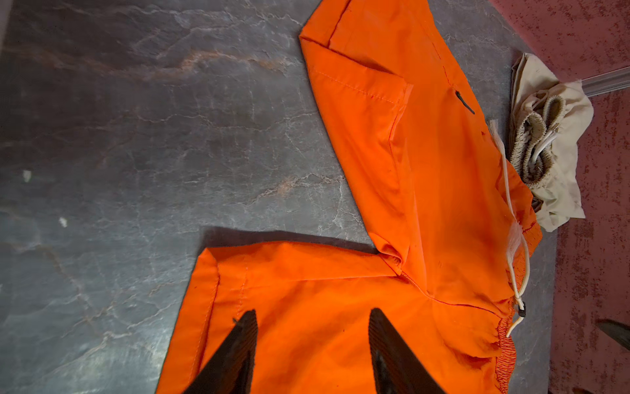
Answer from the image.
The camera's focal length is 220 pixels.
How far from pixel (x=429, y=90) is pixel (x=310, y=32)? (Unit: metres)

0.178 meters

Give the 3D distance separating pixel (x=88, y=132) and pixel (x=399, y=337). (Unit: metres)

0.198 meters

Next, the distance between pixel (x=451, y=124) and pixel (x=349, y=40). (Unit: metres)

0.182 meters

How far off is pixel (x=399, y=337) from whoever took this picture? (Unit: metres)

0.076 meters

